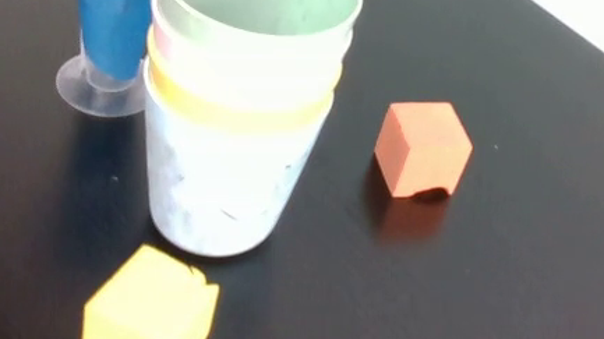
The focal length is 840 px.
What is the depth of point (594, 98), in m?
0.576
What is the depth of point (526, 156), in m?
0.502
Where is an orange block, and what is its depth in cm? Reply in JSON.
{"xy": [424, 147], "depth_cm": 43.1}
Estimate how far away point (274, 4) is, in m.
0.362
